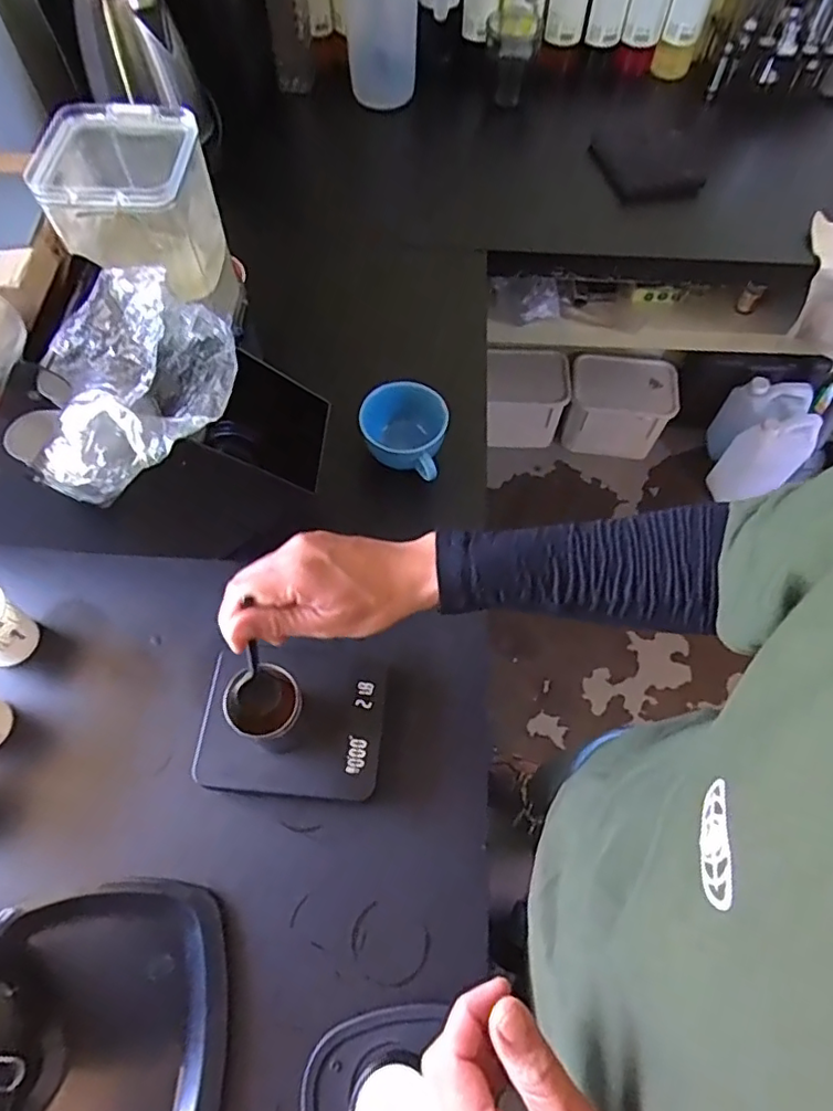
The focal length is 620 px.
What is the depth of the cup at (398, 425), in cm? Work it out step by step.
Opposite edges: (423, 384), (424, 481)
Real size ≈ 10.7 cm
Size in the image = √((424 - 423)² + (481 - 384)²) = 97 px
Distance from the camera = focal length · real size / size in the image = 620 · 10.7 / 97 = 68.4 cm
